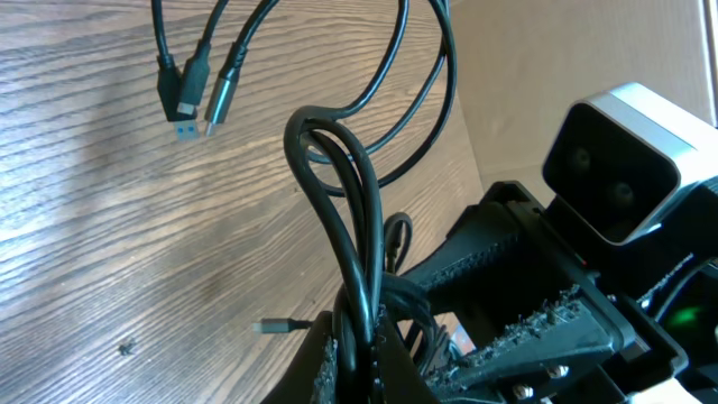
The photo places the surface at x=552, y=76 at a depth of 28.6 in.
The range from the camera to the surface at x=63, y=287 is 8.6 in.
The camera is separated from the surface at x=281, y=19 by 15.7 in.
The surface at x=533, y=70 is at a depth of 29.1 in.
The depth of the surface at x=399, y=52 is 24.5 in.
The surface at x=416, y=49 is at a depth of 26.8 in.
